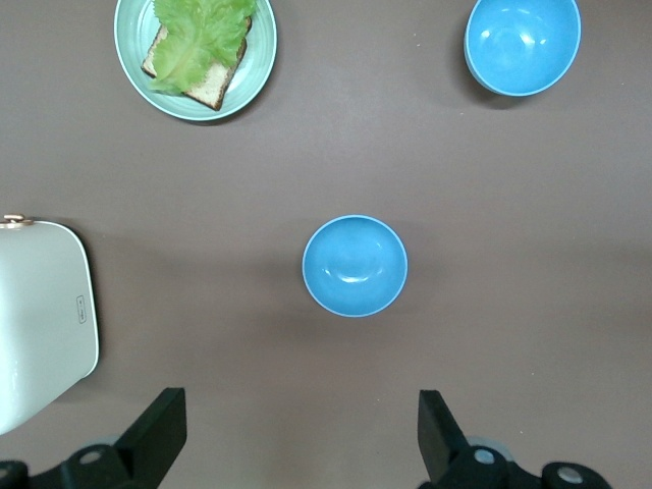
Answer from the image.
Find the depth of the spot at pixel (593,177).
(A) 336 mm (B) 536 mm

(B) 536 mm

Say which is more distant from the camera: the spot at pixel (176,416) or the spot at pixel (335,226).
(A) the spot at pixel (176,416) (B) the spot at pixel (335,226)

(B) the spot at pixel (335,226)

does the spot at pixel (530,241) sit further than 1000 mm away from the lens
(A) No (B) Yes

(A) No

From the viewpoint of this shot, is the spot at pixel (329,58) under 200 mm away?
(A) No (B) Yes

(A) No

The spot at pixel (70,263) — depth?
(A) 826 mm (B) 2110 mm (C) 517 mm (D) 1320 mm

(C) 517 mm

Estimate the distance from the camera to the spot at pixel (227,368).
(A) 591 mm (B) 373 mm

(A) 591 mm

